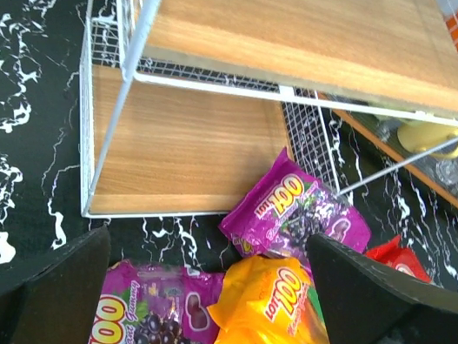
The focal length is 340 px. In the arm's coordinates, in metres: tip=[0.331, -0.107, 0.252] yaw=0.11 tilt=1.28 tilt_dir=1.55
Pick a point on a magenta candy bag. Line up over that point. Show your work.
Magenta candy bag: at (155, 332)
Going straight down, the gripper lands at: (130, 282)
Offset right in the image ≈ 0.026 m
Offset up in the image ≈ -0.040 m
Image right, in the arm's axes = (cos(yaw), sin(yaw)) = (cos(0.11), sin(0.11)) = (0.994, 0.110)
Image up, in the arm's axes = (-sin(yaw), cos(yaw)) = (-0.110, 0.994)
Move = offset right × image right + offset up × image up = 0.026 × (0.994, 0.110) + (-0.040) × (-0.110, 0.994) = (0.030, -0.037) m
Target = tip + move = (0.331, -0.107) + (0.030, -0.037) = (0.361, -0.144) m
Length of the move = √(0.030² + (-0.037)²) = 0.048 m
Lined up already (within 0.02 m)? 0.048 ≥ 0.02, so no
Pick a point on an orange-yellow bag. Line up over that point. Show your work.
Orange-yellow bag: at (272, 343)
Going straight down, the gripper lands at: (130, 282)
Offset right in the image ≈ 0.115 m
Offset up in the image ≈ -0.048 m
Image right, in the arm's axes = (cos(yaw), sin(yaw)) = (cos(0.11), sin(0.11)) = (0.994, 0.110)
Image up, in the arm's axes = (-sin(yaw), cos(yaw)) = (-0.110, 0.994)
Move = offset right × image right + offset up × image up = 0.115 × (0.994, 0.110) + (-0.048) × (-0.110, 0.994) = (0.120, -0.035) m
Target = tip + move = (0.331, -0.107) + (0.120, -0.035) = (0.451, -0.142) m
Length of the move = √(0.120² + (-0.035)²) = 0.125 m
Lined up already (within 0.02 m)? 0.125 ≥ 0.02, so no
